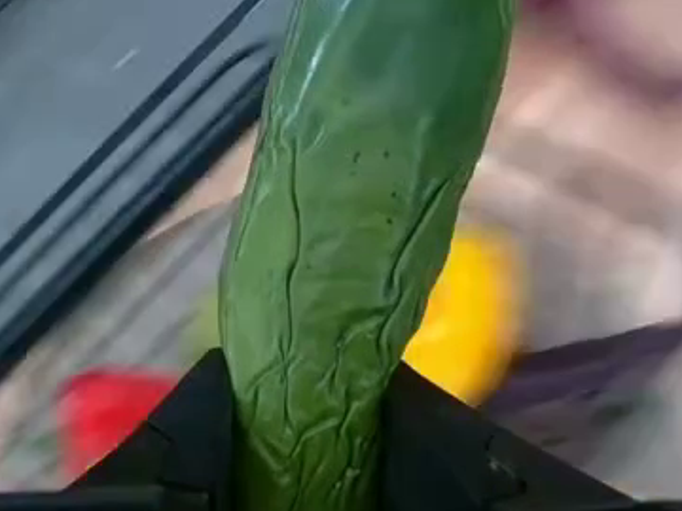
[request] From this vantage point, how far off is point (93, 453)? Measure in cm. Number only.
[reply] 24.8
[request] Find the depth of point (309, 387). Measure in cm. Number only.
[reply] 8.2
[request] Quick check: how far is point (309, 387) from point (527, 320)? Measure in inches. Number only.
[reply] 10.3
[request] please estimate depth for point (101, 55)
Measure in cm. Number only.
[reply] 196.1
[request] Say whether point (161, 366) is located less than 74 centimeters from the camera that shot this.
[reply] Yep.
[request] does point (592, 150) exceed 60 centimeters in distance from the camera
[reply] Nope.
